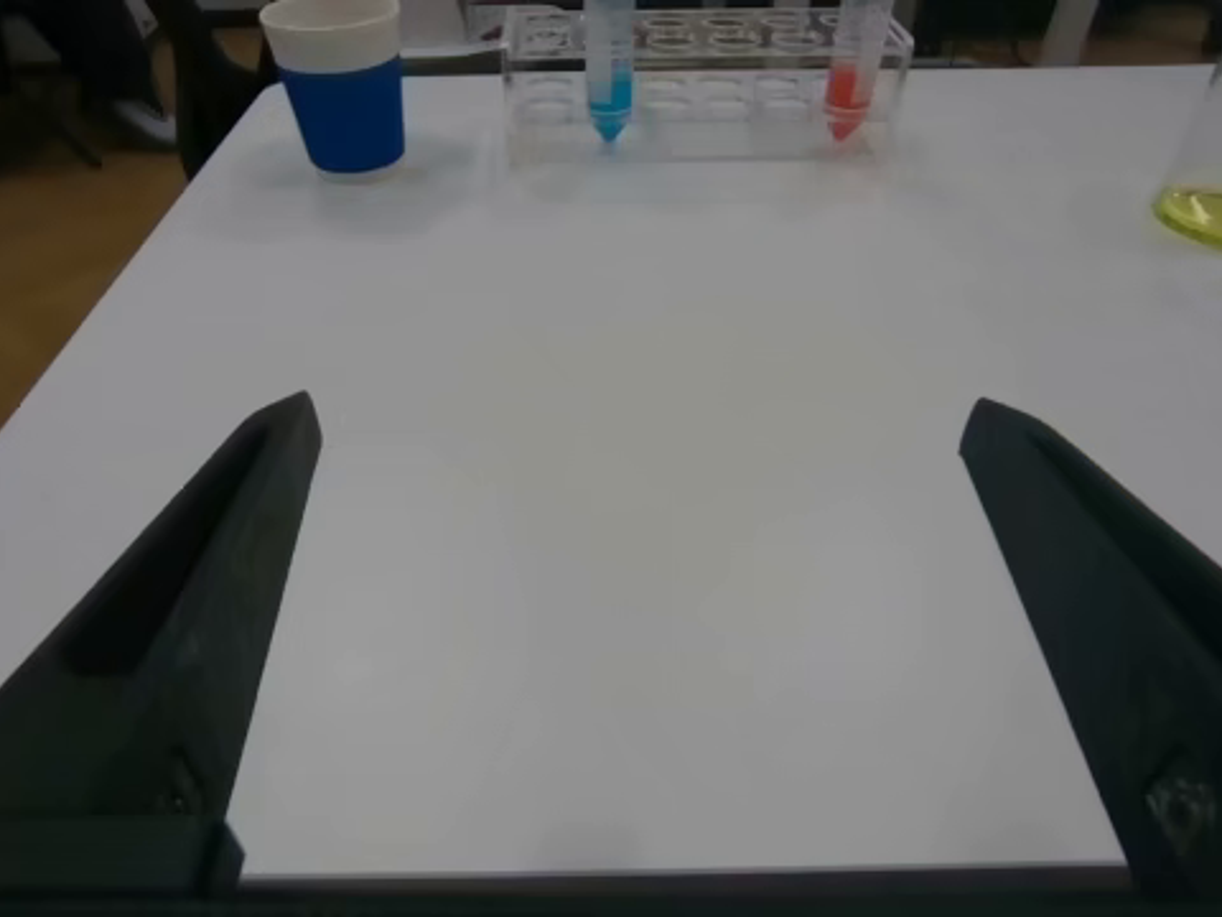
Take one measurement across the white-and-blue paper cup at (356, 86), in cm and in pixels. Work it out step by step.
Actual span ~ 6.4 cm
Edge pixels: (286, 90), (401, 85)
Span in pixels = sqrt((401 - 286)**2 + (90 - 85)**2) = 115 px
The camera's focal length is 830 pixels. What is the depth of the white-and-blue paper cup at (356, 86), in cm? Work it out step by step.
Distance from the camera = focal length * actual span / span in pixels = 830 * 6.4 / 115 = 46.2 cm
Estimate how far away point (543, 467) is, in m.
0.322
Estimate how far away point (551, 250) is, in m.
0.441
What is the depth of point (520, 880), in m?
0.212
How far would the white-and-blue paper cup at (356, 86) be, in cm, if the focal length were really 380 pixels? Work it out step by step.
Distance from the camera = focal length * actual span / span in pixels = 380 * 6.4 / 115 = 21.1 cm
